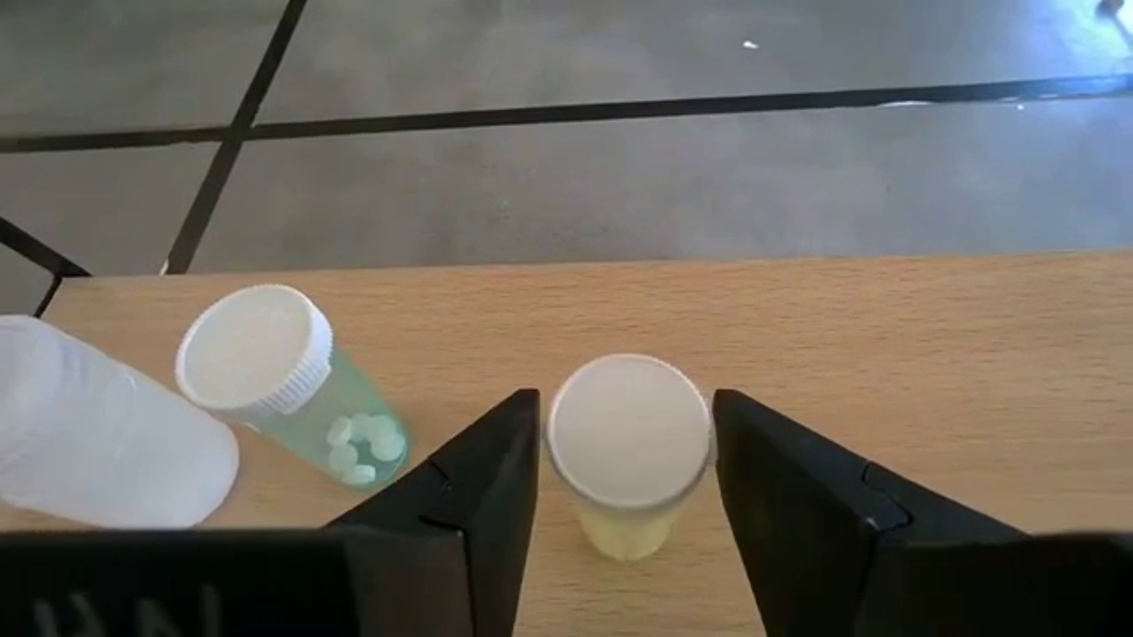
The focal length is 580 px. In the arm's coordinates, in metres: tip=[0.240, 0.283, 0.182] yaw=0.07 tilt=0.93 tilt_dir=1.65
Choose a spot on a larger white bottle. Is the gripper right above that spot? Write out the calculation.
Larger white bottle: pixel (89, 441)
Where the gripper would land: (624, 424)
Gap right in the image ≈ -0.110 m
Gap up in the image ≈ 0.000 m
Image right, in the arm's axes = (cos(yaw), sin(yaw)) = (cos(0.07), sin(0.07)) = (0.998, 0.070)
Image up, in the arm's axes = (-sin(yaw), cos(yaw)) = (-0.070, 0.998)
Move = gap right * image right + gap up * image up = -0.110 * (0.998, 0.070) + 0.000 * (-0.070, 0.998) = (-0.110, -0.008) m
Goal = tip + move = (0.240, 0.283) + (-0.110, -0.008) = (0.130, 0.275) m
Distance to move = sqrt((-0.110)^2 + (-0.008)^2) = 0.110 m
Lined up (within 0.02 m)? 0.110 >= 0.02, so no
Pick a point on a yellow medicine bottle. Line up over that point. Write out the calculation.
Yellow medicine bottle: pixel (631, 464)
Where the gripper would land: (624, 424)
Gap right in the image ≈ -0.001 m
Gap up in the image ≈ -0.013 m
Image right, in the arm's axes = (cos(yaw), sin(yaw)) = (cos(0.07), sin(0.07)) = (0.998, 0.070)
Image up, in the arm's axes = (-sin(yaw), cos(yaw)) = (-0.070, 0.998)
Move = gap right * image right + gap up * image up = -0.001 * (0.998, 0.070) + (-0.013) * (-0.070, 0.998) = (0.000, -0.013) m
Goal = tip + move = (0.240, 0.283) + (0.000, -0.013) = (0.240, 0.270) m
Distance to move = sqrt(0.000^2 + (-0.013)^2) = 0.013 m
Lined up before moving (within 0.02 m)? 0.013 < 0.02, so yes
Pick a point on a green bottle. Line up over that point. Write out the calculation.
Green bottle: pixel (291, 383)
Where the gripper would land: (624, 424)
Gap right in the image ≈ -0.060 m
Gap up in the image ≈ 0.002 m
Image right, in the arm's axes = (cos(yaw), sin(yaw)) = (cos(0.07), sin(0.07)) = (0.998, 0.070)
Image up, in the arm's axes = (-sin(yaw), cos(yaw)) = (-0.070, 0.998)
Move = gap right * image right + gap up * image up = -0.060 * (0.998, 0.070) + 0.002 * (-0.070, 0.998) = (-0.060, -0.002) m
Goal = tip + move = (0.240, 0.283) + (-0.060, -0.002) = (0.180, 0.281) m
Distance to move = sqrt((-0.060)^2 + (-0.002)^2) = 0.060 m
Lined up before moving (within 0.02 m)? 0.060 >= 0.02, so no
